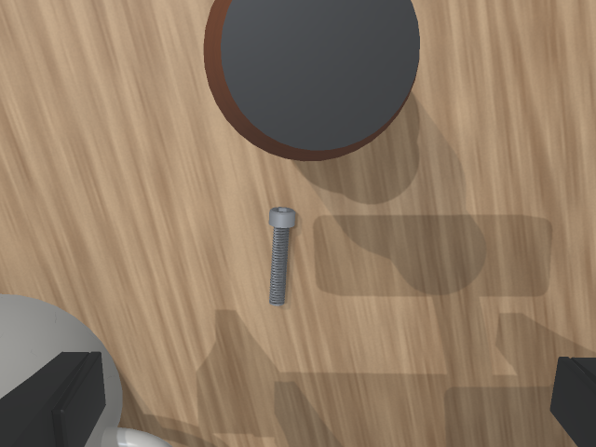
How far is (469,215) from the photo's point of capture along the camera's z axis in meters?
0.202

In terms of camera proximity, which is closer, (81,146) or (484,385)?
(81,146)

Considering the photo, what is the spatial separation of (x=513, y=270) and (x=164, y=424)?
15.1cm

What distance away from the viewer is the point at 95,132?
0.191m

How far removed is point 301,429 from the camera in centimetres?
22.7

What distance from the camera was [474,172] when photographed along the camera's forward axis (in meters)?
0.198

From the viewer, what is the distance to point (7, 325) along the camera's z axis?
18.7cm

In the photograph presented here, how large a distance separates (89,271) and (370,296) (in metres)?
0.107

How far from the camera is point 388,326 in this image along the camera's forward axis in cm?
21.4

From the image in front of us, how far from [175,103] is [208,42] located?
8.2cm

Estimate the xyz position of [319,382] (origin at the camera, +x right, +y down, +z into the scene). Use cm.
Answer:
(0.9, 6.3, 22.1)

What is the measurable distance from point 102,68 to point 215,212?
6.3 cm

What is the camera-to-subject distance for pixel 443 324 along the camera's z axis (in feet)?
0.704

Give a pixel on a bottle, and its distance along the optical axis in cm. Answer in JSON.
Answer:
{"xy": [311, 71], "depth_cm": 8.4}

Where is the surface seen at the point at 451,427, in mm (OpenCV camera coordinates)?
(62, 83, 228)

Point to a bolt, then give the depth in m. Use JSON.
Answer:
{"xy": [279, 251], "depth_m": 0.198}

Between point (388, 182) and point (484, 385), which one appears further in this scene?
point (484, 385)

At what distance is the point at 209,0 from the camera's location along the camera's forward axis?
0.180 meters
